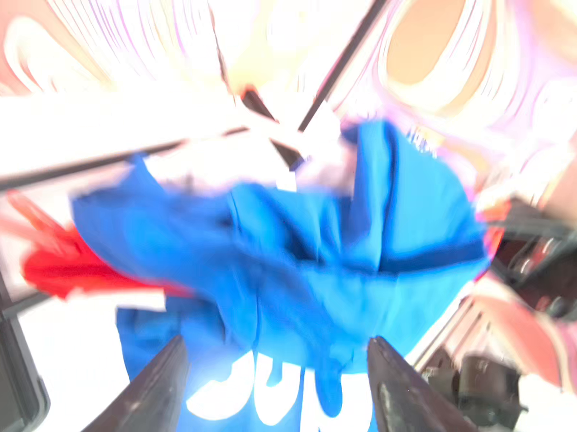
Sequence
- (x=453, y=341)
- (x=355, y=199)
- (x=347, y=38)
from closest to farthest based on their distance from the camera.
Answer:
1. (x=355, y=199)
2. (x=453, y=341)
3. (x=347, y=38)

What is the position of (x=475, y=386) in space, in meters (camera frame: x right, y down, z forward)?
(0.281, 0.241, 0.386)

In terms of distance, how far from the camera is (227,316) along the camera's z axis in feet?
0.486

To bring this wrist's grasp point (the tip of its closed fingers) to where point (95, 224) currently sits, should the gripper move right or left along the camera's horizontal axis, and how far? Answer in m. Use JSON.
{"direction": "left", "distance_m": 0.122}

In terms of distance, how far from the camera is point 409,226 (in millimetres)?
162

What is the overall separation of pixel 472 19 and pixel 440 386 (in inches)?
27.54

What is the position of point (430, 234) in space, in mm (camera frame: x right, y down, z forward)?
(94, 12, 167)

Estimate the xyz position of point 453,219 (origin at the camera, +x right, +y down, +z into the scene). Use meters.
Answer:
(0.111, 0.002, 0.171)

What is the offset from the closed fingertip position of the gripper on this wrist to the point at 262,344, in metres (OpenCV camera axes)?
(-0.012, 0.029, 0.063)

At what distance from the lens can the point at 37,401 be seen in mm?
239

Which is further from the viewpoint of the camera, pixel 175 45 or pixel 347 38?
pixel 347 38

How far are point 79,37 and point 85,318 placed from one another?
17.39 inches

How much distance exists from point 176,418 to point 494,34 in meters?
0.767

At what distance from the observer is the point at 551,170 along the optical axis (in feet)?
1.673

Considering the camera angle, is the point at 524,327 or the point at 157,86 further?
the point at 524,327

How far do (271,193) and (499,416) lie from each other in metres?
0.480

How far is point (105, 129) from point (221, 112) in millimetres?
254

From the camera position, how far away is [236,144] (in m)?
0.561

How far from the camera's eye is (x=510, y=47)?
20.12 inches

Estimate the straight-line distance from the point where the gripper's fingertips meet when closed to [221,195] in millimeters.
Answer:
86

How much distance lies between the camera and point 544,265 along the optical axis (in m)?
0.206

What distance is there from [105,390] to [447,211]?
15.77 inches

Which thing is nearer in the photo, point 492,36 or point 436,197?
point 436,197

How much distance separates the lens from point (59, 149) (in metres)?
0.379

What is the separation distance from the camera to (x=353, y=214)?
15.7 cm

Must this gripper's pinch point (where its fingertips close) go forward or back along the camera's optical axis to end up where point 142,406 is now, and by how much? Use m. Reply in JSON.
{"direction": "back", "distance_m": 0.033}

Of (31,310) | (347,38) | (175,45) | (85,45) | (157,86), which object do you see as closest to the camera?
(31,310)
